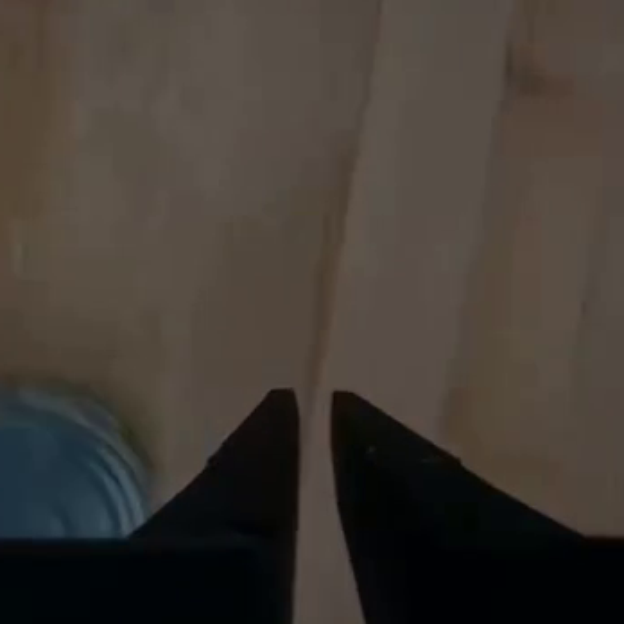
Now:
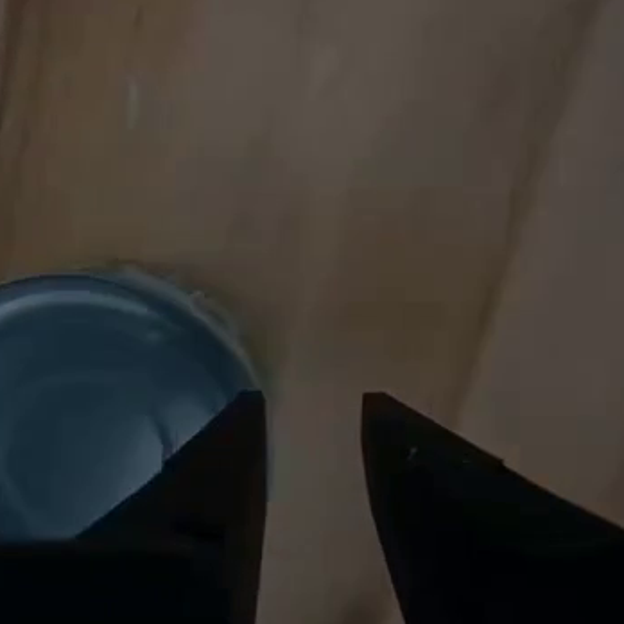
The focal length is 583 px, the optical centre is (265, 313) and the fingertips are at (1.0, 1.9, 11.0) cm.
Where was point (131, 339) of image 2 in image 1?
[33, 450]
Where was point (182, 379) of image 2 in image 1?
[78, 477]
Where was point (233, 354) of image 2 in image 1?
[119, 453]
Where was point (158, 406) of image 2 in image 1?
[60, 500]
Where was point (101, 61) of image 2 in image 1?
out of view
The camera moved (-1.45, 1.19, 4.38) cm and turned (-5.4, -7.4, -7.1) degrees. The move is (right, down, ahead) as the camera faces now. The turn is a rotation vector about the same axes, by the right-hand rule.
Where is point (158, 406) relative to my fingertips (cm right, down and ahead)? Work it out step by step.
Same point in image 1: (60, 500)
Lens distortion: small, but the parallax is too slight for a reliable depth
Estimated depth ≈ 14.1 cm
Right of the camera = (x - centre x) * depth / focal length = (158 - 265) * 14.1 / 583 = -2.6 cm
Down from the camera = (y - centre y) * depth / focal length = (406 - 313) * 14.1 / 583 = 2.2 cm
Offset = (right, down, depth) - fingertips = (-2.6, 2.2, 14.1) - (1.0, 1.9, 11.0) = (-3.6, 0.3, 3.1) cm
Between the fingers? no
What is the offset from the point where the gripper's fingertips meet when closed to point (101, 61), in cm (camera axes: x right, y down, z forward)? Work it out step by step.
Same point in image 1: out of view, so can't triangulate
Estimated depth ≈ 14.7 cm
Right of the camera = (x - centre x) * depth / focal length = (101 - 265) * 14.7 / 583 = -4.1 cm
Down from the camera = (y - centre y) * depth / focal length = (61 - 313) * 14.7 / 583 = -6.4 cm
Offset = (right, down, depth) - fingertips = (-4.1, -6.4, 14.7) - (1.0, 1.9, 11.0) = (-5.1, -8.3, 3.7) cm
Between the fingers? no
